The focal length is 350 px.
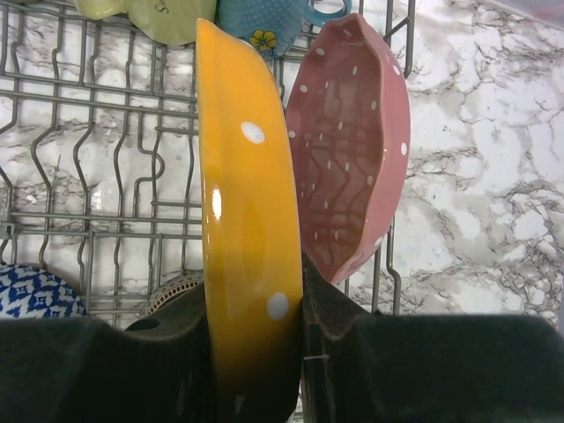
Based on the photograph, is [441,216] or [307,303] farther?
[441,216]

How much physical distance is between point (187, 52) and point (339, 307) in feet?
1.061

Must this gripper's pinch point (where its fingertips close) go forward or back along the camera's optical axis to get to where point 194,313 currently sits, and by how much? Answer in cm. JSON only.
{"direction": "back", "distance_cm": 6.6}

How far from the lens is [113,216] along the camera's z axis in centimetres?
31.0

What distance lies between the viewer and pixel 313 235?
0.256 m

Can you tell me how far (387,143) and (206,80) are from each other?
10.9 cm

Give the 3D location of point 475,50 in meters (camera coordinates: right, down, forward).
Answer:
(0.240, -0.206, 0.430)

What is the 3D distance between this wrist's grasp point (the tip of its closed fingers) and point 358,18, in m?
0.154

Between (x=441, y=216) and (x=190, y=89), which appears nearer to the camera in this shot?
(x=190, y=89)

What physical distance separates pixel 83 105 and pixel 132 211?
104mm

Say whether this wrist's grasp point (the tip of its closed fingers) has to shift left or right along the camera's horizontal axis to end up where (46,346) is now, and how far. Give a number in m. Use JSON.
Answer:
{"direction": "left", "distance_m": 0.017}

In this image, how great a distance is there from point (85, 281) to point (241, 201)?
0.291 meters

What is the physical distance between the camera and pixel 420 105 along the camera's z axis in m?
0.408

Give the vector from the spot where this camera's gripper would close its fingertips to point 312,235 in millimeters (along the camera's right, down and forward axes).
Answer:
(26, -3, 109)

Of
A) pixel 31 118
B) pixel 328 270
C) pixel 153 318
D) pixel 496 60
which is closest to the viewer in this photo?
pixel 153 318

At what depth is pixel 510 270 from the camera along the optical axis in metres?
0.451

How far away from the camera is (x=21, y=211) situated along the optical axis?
294mm

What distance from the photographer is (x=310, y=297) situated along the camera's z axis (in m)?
0.093

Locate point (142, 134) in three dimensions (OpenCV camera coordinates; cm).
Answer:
(-13.3, -7.4, 32.1)

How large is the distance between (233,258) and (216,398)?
3.4cm

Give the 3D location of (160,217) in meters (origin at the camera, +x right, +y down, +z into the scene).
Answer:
(-0.117, 0.003, 0.326)

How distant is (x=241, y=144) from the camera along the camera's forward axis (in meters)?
0.085

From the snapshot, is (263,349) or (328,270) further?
(328,270)

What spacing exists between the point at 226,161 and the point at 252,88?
2.6cm

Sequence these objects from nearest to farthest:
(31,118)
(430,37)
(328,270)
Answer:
(328,270) < (31,118) < (430,37)

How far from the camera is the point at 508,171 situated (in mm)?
447

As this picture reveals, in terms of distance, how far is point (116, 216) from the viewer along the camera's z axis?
0.311m
